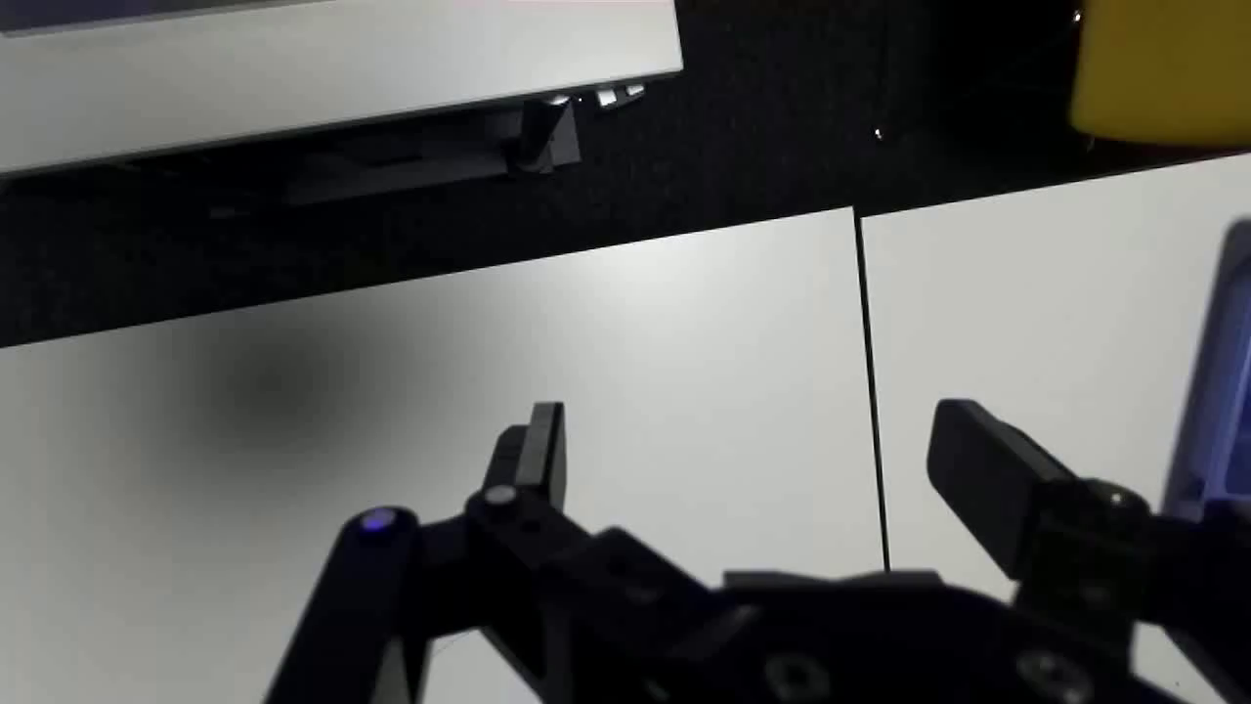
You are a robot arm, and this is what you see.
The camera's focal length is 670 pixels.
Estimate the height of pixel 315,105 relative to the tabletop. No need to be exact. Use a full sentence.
Pixel 315,105 is 0 cm above the tabletop.

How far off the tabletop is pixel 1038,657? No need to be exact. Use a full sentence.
Measured up from the tabletop, pixel 1038,657 is at 47 cm.

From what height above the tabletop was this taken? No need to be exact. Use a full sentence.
The camera is 53 cm above the tabletop.

